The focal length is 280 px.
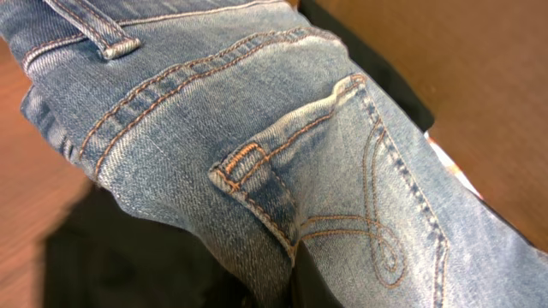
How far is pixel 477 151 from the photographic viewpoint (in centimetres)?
21.3

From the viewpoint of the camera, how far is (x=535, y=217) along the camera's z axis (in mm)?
206

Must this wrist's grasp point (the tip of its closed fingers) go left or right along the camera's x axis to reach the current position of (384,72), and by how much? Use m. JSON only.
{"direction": "right", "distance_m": 0.091}

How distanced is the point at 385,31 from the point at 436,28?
3.9 centimetres

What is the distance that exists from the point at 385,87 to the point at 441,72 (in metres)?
0.039

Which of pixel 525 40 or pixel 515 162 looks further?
pixel 515 162

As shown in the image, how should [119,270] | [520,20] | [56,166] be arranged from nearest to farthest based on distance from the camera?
[520,20], [119,270], [56,166]

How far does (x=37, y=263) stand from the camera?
7.27 inches

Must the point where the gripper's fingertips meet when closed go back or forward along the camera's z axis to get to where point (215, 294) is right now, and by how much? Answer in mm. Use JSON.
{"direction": "back", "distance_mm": 37}

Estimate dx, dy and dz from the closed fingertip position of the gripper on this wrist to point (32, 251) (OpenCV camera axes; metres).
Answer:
(-0.162, 0.032, 0.092)

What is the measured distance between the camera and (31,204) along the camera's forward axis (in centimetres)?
19.7

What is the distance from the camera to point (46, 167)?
20.7cm

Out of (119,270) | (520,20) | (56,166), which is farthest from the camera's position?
(56,166)

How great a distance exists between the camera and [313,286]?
6.2 cm

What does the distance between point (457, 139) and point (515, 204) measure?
0.209ft

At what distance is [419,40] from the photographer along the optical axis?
20.0cm

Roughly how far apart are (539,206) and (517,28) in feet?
0.435

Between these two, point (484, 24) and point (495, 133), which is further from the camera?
point (495, 133)

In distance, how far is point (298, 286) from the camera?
62 millimetres

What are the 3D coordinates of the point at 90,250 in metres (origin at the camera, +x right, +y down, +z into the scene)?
(-0.119, 0.064, 0.181)

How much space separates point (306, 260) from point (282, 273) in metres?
0.013

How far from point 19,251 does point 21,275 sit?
16mm

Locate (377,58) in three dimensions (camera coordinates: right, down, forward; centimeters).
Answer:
(8.6, -7.7, 22.6)

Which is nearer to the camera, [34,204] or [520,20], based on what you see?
[520,20]

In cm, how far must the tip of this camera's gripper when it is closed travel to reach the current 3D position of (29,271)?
18.8

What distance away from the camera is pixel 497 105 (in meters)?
0.184

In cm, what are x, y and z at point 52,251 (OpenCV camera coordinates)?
(-14.7, 6.7, 18.5)
